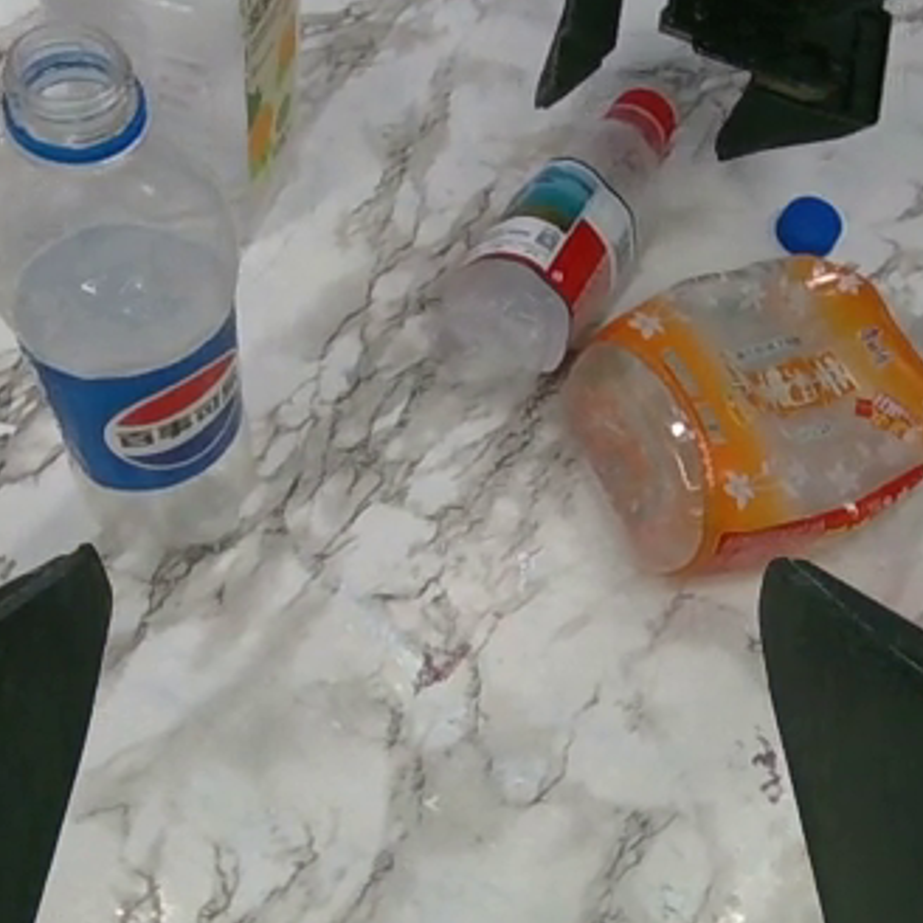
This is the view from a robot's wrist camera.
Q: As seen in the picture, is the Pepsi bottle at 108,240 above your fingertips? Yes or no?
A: yes
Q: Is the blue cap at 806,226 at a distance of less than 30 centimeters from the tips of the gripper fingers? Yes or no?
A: no
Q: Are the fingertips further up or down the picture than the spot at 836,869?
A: up
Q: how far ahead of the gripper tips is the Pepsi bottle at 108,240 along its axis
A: 12.1 centimeters
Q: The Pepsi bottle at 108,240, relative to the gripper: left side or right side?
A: left
